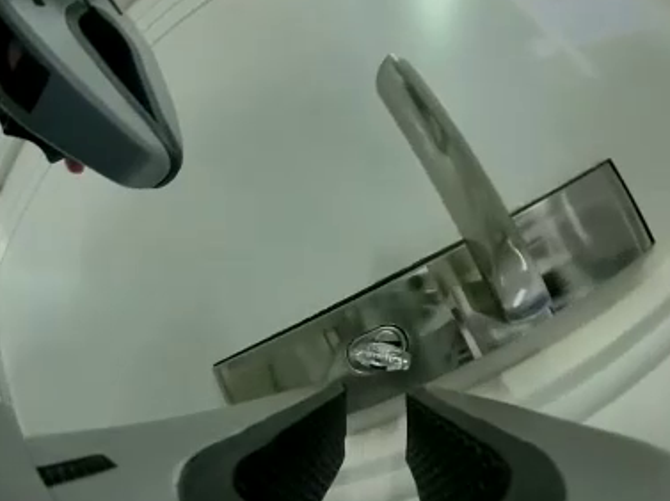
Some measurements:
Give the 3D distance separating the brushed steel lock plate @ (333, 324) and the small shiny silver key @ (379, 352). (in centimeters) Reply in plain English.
In the real scene, the brushed steel lock plate @ (333, 324) and the small shiny silver key @ (379, 352) are separated by 3.4 cm, point to point.
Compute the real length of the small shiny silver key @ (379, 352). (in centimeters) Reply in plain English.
The longest measurement of the small shiny silver key @ (379, 352) is around 3.9 cm.
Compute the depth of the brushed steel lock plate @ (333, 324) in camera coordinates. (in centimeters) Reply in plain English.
Seen from the camera, the brushed steel lock plate @ (333, 324) lies at a depth of 16.5 cm.
